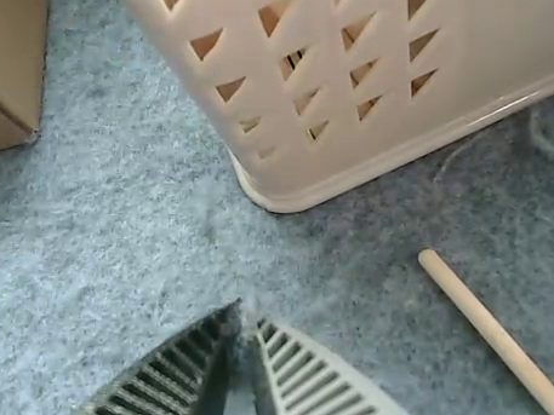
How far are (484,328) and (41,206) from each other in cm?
16.5

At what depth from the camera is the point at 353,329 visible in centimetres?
16.1

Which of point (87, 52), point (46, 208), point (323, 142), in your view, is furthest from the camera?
point (87, 52)

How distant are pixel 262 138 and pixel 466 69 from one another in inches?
2.30

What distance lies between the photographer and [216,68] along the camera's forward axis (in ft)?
0.396

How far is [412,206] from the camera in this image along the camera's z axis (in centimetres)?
17.3

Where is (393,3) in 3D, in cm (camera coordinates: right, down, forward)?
(2.5, -4.4, 12.1)

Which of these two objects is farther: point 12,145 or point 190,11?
point 12,145

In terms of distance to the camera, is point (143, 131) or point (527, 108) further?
point (143, 131)

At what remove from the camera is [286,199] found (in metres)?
0.179

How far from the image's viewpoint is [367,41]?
0.129 m

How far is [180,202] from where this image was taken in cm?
19.6

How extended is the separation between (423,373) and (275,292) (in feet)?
0.164

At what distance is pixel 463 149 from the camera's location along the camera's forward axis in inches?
6.92

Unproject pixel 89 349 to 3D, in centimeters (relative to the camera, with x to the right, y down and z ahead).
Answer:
(-6.3, 4.8, 18.1)

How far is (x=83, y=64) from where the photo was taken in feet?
0.789

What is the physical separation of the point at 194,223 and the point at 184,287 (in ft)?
0.077

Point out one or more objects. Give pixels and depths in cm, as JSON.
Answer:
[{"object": "basket", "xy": [383, 75], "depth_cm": 14.2}]
